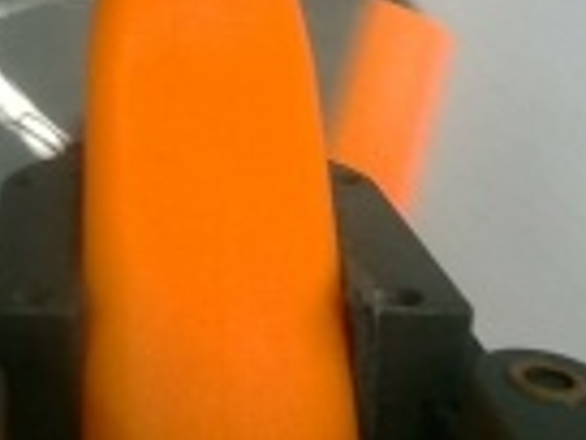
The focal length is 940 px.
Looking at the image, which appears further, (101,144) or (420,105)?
(420,105)

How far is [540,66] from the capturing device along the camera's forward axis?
18.5 cm

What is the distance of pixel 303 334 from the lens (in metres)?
0.08

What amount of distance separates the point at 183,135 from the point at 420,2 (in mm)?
112

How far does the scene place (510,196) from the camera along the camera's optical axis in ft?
0.57

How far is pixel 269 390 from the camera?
7.9cm

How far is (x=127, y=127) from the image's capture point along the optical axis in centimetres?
8.8

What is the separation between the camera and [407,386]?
0.08m

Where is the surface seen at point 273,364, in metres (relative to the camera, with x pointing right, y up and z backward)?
(-0.002, -0.012, -0.080)

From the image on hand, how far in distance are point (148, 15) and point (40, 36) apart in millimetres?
94

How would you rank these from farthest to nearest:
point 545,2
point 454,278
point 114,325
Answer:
point 545,2
point 454,278
point 114,325

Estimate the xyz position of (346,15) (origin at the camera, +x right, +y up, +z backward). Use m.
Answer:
(0.010, 0.040, -0.185)

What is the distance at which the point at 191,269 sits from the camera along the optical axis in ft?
0.27

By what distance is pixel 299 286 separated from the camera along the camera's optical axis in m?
0.08

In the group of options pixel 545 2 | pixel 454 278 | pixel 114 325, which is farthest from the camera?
pixel 545 2

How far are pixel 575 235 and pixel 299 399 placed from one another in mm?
104

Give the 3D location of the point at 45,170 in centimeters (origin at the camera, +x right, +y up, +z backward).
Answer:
(-2.9, 0.6, -10.7)

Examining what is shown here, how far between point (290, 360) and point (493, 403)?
0.65 inches

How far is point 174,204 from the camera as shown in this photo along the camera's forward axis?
0.09 m

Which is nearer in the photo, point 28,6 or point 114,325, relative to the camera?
point 114,325

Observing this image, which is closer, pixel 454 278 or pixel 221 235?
pixel 221 235

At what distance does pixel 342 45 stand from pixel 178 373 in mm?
115
